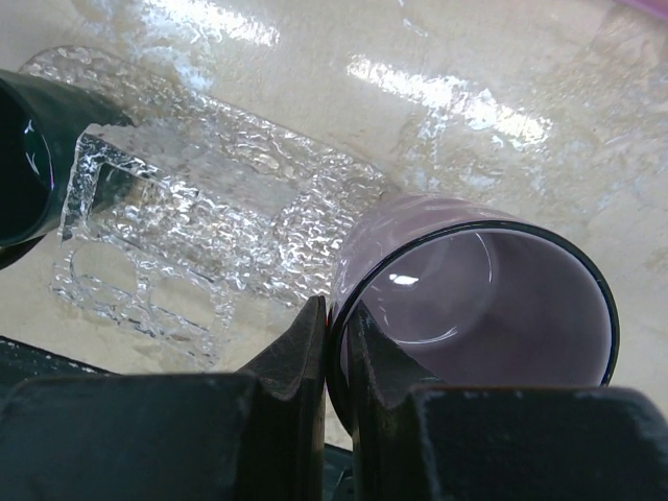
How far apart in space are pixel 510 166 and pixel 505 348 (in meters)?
0.141

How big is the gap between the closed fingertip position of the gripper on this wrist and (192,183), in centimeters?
10.1

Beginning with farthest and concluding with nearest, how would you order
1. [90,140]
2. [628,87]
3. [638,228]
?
1. [638,228]
2. [628,87]
3. [90,140]

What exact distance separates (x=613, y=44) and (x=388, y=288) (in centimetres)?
20.0

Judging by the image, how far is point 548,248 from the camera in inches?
5.10

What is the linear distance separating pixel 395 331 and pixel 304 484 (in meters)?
0.135

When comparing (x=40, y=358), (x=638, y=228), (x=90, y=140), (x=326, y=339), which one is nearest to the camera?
(x=326, y=339)

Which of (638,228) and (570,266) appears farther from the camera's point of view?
(638,228)

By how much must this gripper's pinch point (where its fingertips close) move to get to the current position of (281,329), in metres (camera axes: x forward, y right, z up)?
(0.163, -0.045, -0.037)

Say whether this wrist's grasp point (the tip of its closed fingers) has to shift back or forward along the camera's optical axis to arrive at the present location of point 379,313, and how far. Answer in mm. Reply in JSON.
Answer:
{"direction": "forward", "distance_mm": 49}

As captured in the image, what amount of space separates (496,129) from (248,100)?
159mm

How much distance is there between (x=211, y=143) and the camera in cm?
27.4

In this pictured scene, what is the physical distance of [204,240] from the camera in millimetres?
294

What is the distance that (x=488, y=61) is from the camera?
0.247 metres

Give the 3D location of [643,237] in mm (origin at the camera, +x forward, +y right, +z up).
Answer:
(271, 201, 13)

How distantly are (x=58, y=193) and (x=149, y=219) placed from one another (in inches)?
3.42

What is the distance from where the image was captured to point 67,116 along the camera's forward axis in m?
0.210

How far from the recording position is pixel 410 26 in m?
0.245

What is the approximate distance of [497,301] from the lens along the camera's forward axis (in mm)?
186

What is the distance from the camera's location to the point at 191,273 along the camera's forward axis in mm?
214

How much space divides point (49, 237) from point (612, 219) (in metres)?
0.400

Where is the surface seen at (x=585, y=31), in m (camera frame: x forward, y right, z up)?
(0.239, 0.143, 0.132)

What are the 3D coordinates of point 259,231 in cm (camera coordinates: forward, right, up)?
(20.3, -4.1, 1.3)

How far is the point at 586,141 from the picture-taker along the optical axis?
10.08 inches

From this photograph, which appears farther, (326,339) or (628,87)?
(628,87)

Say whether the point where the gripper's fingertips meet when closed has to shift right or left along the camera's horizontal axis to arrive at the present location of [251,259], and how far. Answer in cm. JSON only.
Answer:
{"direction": "left", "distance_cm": 4.5}

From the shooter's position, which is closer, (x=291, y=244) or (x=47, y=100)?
(x=47, y=100)
